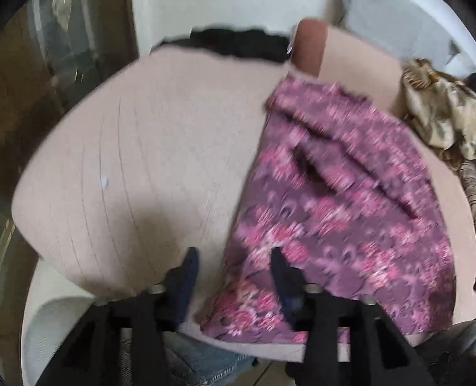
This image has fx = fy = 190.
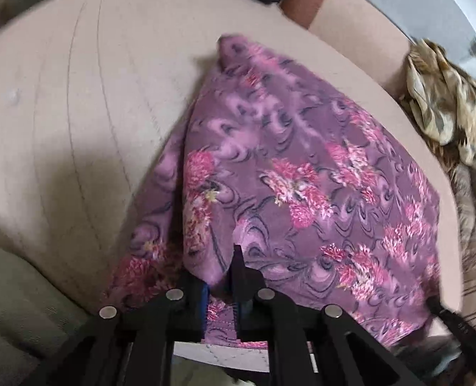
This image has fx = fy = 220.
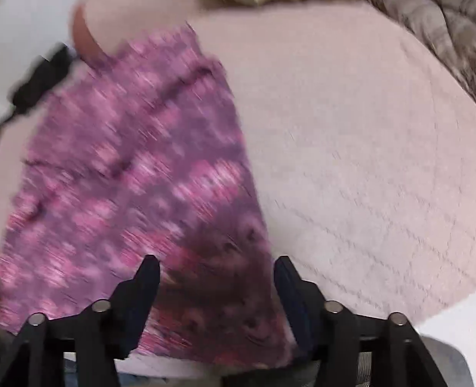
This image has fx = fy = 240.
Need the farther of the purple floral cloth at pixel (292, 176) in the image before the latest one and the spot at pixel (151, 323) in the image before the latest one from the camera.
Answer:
the purple floral cloth at pixel (292, 176) in the image before the latest one
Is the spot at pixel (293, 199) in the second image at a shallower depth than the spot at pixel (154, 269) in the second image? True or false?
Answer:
false
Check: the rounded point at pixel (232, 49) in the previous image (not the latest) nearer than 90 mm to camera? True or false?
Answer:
false
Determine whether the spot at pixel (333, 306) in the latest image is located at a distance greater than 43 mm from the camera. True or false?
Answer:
true
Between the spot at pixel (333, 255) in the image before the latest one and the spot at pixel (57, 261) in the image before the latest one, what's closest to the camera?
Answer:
the spot at pixel (57, 261) in the image before the latest one
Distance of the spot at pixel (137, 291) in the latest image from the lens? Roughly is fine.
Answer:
80 mm
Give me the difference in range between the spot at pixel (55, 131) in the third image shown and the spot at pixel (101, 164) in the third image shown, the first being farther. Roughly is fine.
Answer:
82 mm
